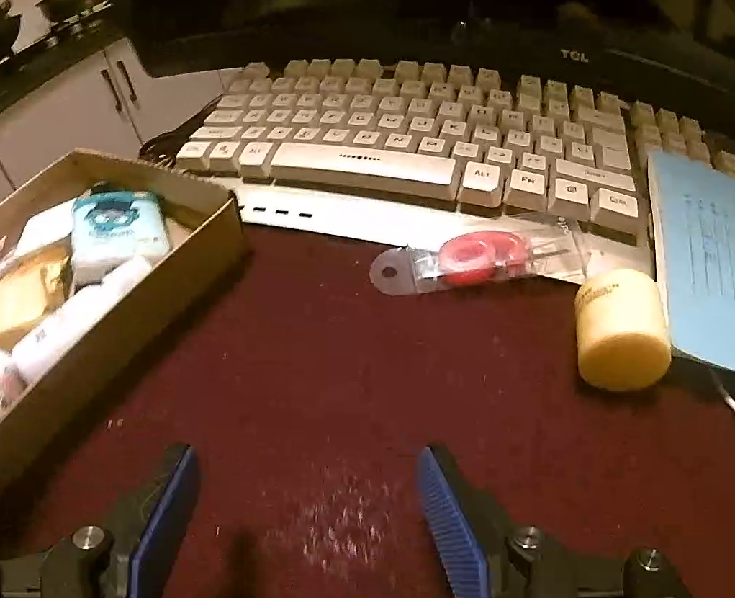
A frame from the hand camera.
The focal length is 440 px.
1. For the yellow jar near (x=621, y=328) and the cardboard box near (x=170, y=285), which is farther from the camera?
The cardboard box, by depth.
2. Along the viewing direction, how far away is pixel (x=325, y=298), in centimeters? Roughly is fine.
The camera is 20 centimeters from pixel (x=325, y=298).
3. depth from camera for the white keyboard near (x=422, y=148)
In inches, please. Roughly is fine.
Estimated at 9 inches.
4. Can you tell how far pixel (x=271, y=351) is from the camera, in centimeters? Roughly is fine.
Estimated at 19 centimeters.
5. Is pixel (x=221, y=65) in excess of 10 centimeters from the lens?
yes
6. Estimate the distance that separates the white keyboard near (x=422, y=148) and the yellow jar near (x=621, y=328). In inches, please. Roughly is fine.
Looks like 6 inches.
